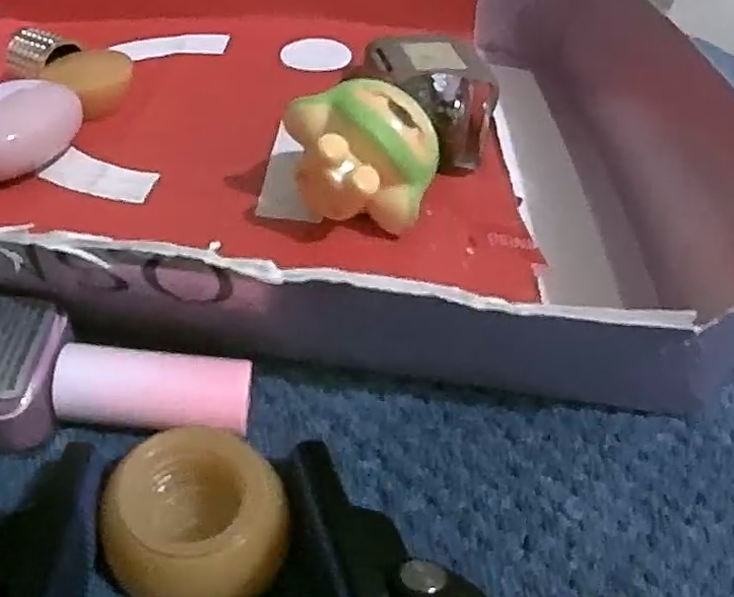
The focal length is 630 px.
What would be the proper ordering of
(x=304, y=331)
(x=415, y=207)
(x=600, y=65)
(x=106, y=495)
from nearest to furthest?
(x=106, y=495)
(x=304, y=331)
(x=415, y=207)
(x=600, y=65)

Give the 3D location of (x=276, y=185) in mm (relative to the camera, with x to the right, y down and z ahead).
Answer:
(-28, -36, 196)

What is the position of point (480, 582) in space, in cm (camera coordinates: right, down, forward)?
(2.6, 5.5, 11.5)

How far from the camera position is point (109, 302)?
0.12 meters

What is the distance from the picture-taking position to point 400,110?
0.17m

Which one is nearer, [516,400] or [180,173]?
[516,400]

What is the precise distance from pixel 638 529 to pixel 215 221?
14.2cm

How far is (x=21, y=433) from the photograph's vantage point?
0.11 m

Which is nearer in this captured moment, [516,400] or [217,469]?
[217,469]

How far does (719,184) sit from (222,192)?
150mm

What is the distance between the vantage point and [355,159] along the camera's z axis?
16.3 cm

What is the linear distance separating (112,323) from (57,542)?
6.6 centimetres

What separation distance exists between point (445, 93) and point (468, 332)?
0.10 m

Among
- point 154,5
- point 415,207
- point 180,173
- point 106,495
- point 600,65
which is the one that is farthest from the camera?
point 154,5

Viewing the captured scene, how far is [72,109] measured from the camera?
0.19m

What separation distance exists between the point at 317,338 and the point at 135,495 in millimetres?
51

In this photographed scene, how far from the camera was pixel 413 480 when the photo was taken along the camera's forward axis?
5.13 inches

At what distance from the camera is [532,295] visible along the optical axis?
0.562ft

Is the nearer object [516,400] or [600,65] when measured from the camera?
[516,400]

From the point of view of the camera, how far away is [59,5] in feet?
0.90

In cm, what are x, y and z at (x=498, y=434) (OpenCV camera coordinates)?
(3.2, 3.1, 14.2)

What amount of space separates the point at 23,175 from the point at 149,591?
0.494 ft

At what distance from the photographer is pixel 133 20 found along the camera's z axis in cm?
28.3
